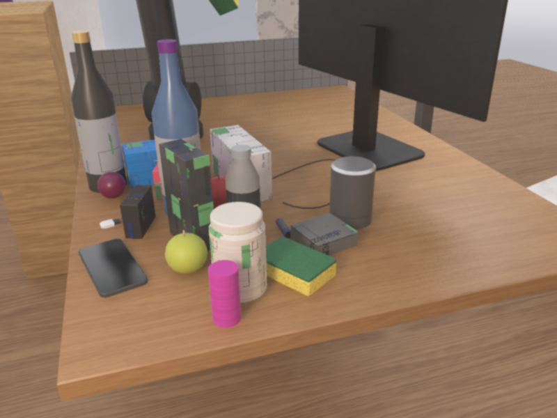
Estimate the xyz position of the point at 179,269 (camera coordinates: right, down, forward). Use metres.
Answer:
(-0.143, 0.088, 0.743)

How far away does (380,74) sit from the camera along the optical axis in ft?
3.617

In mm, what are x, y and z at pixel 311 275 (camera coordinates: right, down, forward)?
(46, 92, 705)

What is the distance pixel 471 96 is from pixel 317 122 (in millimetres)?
536

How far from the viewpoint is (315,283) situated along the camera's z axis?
0.712m

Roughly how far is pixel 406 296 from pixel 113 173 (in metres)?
0.590

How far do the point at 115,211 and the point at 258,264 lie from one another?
1.284 feet

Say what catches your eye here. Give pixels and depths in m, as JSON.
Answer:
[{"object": "jar", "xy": [241, 244], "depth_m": 0.651}, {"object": "battery", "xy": [283, 228], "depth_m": 0.857}, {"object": "sponge", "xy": [299, 265], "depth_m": 0.727}, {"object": "monitor", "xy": [402, 61], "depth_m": 1.044}]

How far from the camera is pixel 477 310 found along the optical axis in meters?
2.015

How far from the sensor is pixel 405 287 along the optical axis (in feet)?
2.388

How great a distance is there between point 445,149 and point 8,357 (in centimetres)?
162.7

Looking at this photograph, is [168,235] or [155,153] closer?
[168,235]

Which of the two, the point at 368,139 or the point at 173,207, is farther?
the point at 368,139

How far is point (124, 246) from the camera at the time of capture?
820mm

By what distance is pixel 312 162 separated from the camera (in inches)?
44.84

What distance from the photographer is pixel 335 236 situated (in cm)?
80.4

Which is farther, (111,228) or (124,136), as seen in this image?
(124,136)

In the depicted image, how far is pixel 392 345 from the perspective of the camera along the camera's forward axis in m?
1.847
